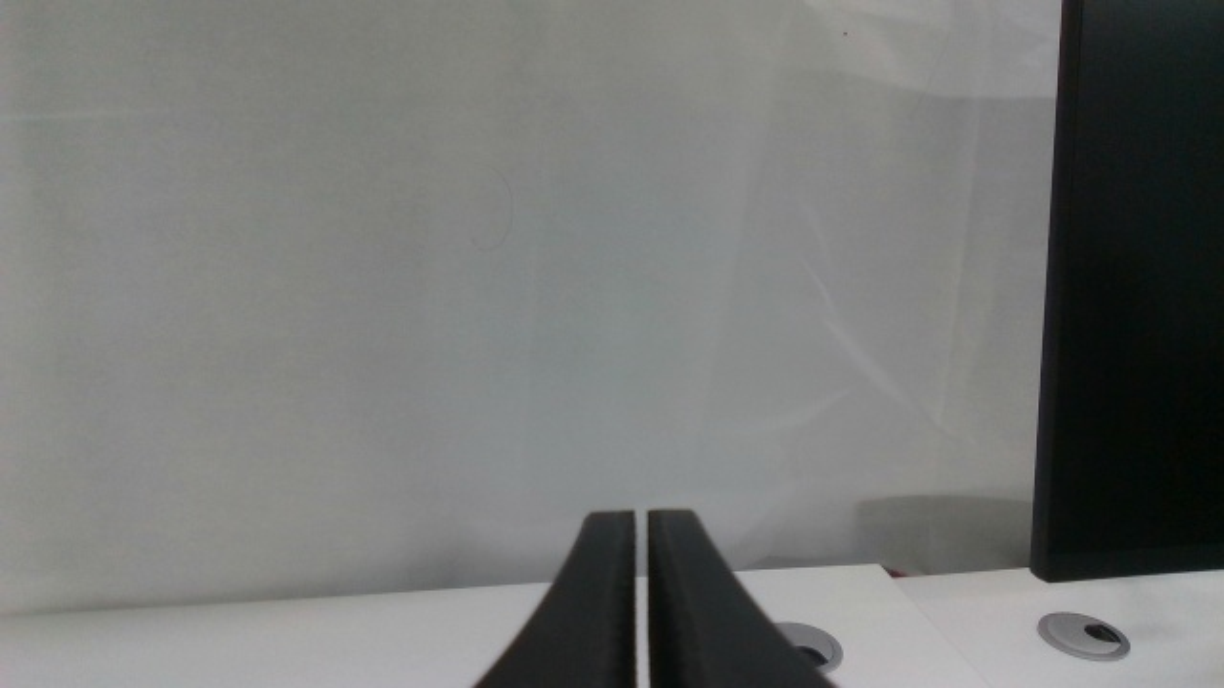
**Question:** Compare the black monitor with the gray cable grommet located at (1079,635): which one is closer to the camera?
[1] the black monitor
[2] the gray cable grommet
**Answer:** [1]

